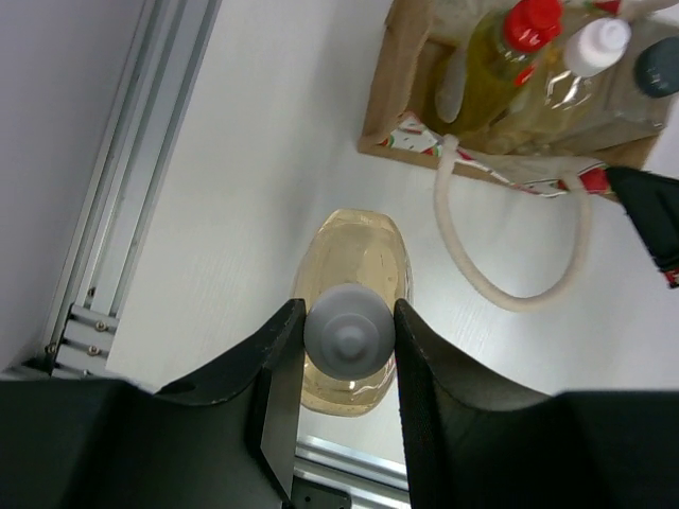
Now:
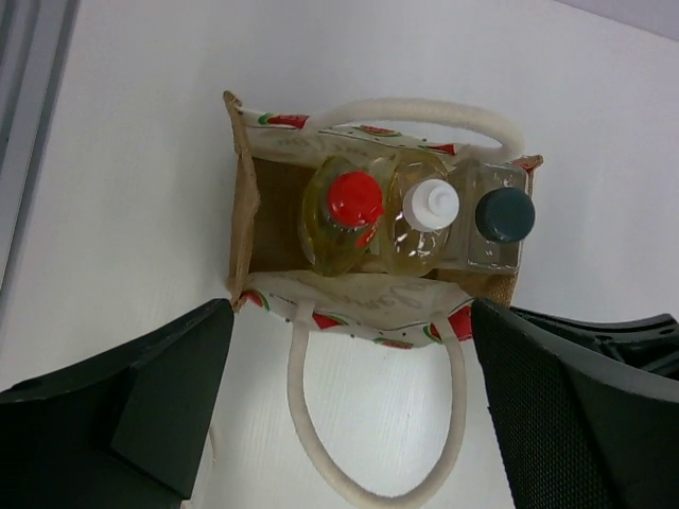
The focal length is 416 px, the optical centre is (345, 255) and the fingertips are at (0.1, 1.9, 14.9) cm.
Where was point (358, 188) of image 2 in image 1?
[543, 5]
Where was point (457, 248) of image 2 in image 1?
[598, 111]
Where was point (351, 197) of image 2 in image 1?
[536, 12]
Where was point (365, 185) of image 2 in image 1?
[550, 3]
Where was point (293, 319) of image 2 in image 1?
[442, 144]
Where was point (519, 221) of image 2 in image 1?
out of view
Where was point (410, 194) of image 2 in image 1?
[576, 36]
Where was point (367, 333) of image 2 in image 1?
[500, 176]
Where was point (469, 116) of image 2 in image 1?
out of view
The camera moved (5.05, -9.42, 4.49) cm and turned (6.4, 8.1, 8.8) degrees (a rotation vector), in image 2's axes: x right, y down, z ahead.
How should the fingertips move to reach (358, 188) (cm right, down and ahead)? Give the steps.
In image 1: (543, 5)
Lens distortion: small
Corrected for the turn = (543, 5) rotated by (-6.4, -8.1, -8.8) degrees = (434, 54)
Shift in y = 54 − 188 = -134 px
Pixels from centre = 54 − 255 = -201 px
Depth = (focal length × move down − pixels from centre × move ahead) / shift = (416 × (-9.42) − (-201) × 4.49) / (-134) = (-3918.72 − (-902.49)) / (-134) = -3016.23 / (-134) = 22.5 cm
Right of the camera = (x − centre x) × depth / focal length = (358 − 345) × 22.5 / 416 = 0.7 cm
Down from the camera = (y − centre y) × depth / focal length = (188 − 255) × 22.5 / 416 = -3.6 cm
From the fingertips = (right, down, depth) − fingertips = (0.7, -3.6, 22.5) − (0.1, 1.9, 14.9) = (0.6, -5.5, 7.6) cm
If I closed now, would that point be between the fingertips? no
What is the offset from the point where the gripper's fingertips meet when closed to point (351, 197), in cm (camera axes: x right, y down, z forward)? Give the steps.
In image 1: (536, 12)
Lens distortion: small
Corrected for the turn = (536, 12) rotated by (-6.4, -8.1, -8.8) degrees = (429, 61)
Shift in y = 61 − 197 = -136 px
Pixels from centre = 61 − 255 = -194 px
Depth = (focal length × move down − pixels from centre × move ahead) / shift = (416 × (-9.42) − (-194) × 4.49) / (-136) = (-3918.72 − (-871.06)) / (-136) = -3047.66 / (-136) = 22.4 cm
Right of the camera = (x − centre x) × depth / focal length = (351 − 345) × 22.4 / 416 = 0.3 cm
Down from the camera = (y − centre y) × depth / focal length = (197 − 255) × 22.4 / 416 = -3.1 cm
From the fingertips = (right, down, depth) − fingertips = (0.3, -3.1, 22.4) − (0.1, 1.9, 14.9) = (0.2, -5.0, 7.5) cm
If I closed now, would that point be between the fingertips? no
